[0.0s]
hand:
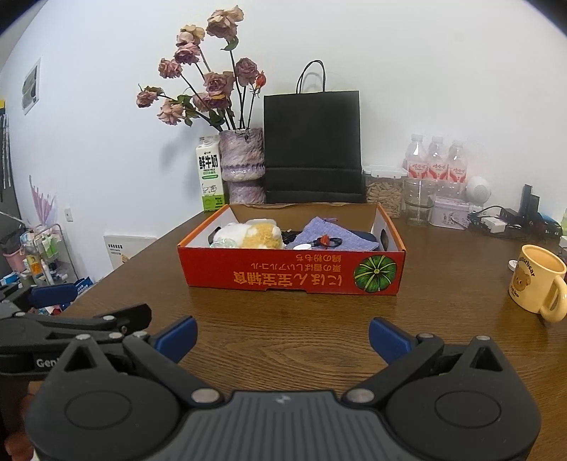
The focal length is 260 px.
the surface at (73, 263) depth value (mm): 1446
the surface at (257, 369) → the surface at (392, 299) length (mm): 211
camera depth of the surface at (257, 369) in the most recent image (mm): 261
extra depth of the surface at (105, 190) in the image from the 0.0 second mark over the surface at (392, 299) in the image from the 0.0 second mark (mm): 701
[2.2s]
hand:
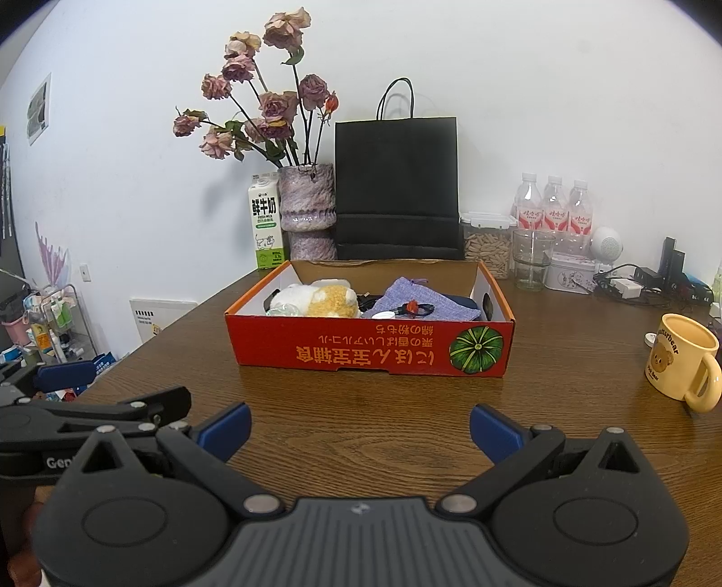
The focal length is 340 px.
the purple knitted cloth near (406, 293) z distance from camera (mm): 472
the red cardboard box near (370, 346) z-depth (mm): 363
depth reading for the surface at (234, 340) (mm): 392
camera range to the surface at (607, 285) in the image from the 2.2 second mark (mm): 581
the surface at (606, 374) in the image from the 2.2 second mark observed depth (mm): 340
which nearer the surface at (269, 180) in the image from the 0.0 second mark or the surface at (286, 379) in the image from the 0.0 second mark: surface at (286, 379) in the image from the 0.0 second mark
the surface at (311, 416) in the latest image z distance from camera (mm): 322
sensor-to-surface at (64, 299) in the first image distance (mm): 183
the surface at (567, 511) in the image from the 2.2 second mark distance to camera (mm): 46
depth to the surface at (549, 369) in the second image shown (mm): 366
